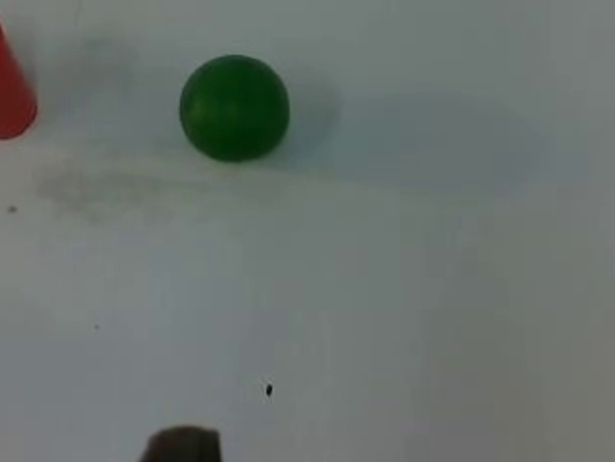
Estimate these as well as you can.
Q1. Find the real distance, not the image one, between the surface at (523, 367) and the surface at (206, 194). In cm, please.
A1. 14.3cm.

Q2. Give me the direct distance from the surface at (116, 89) to the surface at (478, 89). In cm, please.
A2. 15.5cm.

Q3. Guess how far the surface at (116, 89) is from the lens. In cm, please.
A3. 50.9cm.

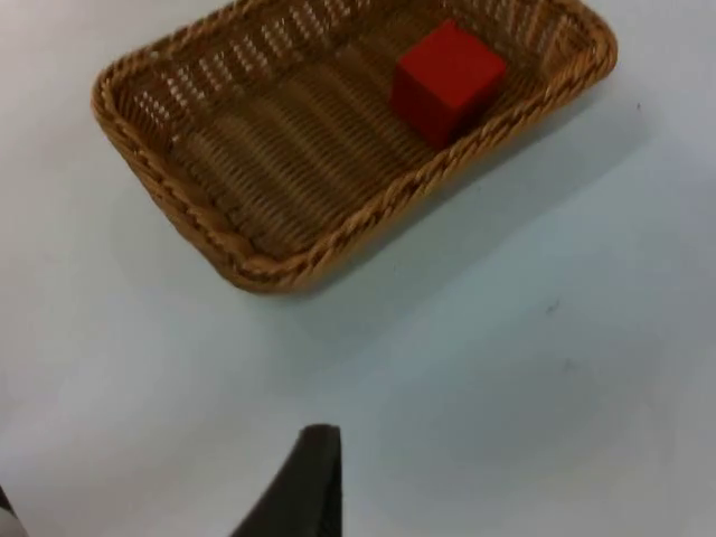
Q4. Find the real distance, not the image one, between the surface at (121, 103) and the surface at (361, 278). In cm, please.
A4. 18.0cm.

Q5. Give me the direct distance from the surface at (406, 488) to the surface at (505, 486). In cm, please.
A5. 5.3cm.

Q6. Guess how far the surface at (121, 103) is from the lens. In cm, please.
A6. 41.4cm.

